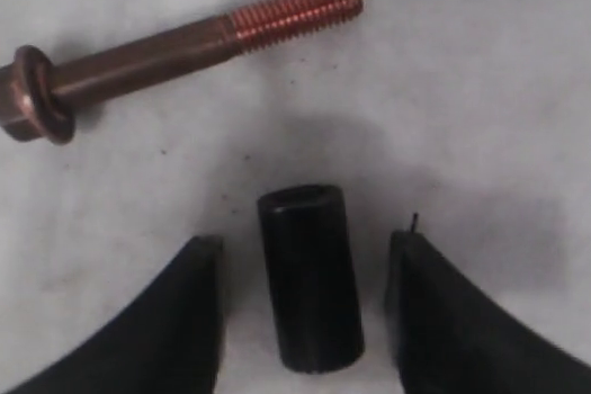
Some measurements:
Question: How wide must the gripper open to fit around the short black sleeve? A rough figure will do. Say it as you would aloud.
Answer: eighteen millimetres

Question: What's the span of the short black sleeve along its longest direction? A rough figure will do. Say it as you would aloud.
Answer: thirty-eight millimetres

